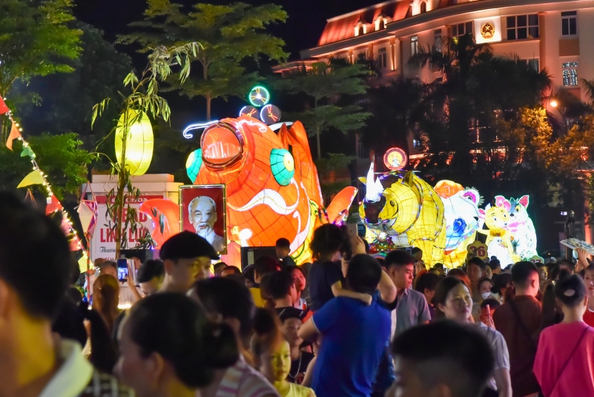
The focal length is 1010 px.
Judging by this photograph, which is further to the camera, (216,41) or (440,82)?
(440,82)

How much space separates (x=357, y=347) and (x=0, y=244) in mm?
3964

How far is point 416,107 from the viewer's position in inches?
1710

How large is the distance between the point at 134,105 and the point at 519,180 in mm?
27551

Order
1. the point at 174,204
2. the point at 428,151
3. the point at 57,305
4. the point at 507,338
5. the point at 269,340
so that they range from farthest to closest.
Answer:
the point at 428,151, the point at 174,204, the point at 507,338, the point at 269,340, the point at 57,305

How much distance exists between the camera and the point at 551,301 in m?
6.89

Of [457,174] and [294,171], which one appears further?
[457,174]

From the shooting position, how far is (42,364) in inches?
75.7

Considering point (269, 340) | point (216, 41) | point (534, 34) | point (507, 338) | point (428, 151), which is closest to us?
point (269, 340)

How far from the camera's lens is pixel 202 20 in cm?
3440

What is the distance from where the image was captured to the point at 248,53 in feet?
112

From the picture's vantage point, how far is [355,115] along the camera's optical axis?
39.0m

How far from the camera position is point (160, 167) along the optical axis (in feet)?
111

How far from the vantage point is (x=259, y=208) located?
19.5m

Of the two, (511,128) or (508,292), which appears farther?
(511,128)

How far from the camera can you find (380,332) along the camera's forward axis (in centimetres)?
579

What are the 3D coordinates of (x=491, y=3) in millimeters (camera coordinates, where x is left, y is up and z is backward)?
(-9373, 9422, -49233)

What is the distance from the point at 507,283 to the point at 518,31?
42.7 m

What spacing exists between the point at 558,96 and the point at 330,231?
1482 inches

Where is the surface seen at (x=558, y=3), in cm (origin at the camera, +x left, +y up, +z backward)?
(-1250, 935, -4901)

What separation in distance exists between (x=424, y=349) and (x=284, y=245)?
706 cm

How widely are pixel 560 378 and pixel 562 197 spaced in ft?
114

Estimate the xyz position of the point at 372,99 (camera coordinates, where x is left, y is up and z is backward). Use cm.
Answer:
(-332, 437, -4466)
